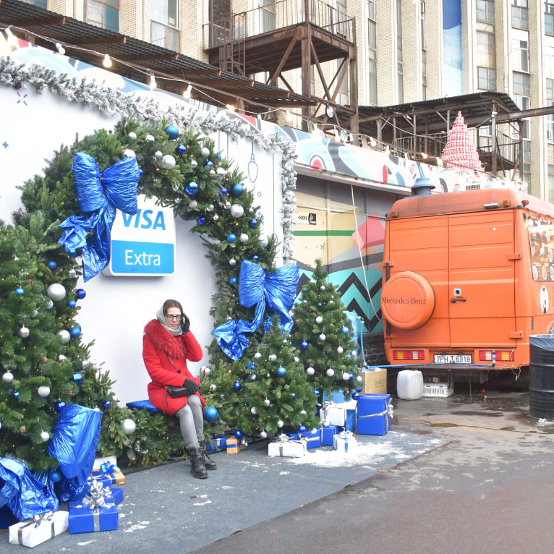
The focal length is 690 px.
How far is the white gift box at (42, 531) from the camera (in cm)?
442.6
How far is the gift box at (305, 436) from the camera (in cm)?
703.5
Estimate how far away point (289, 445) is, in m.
6.695
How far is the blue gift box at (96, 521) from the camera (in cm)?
460.9
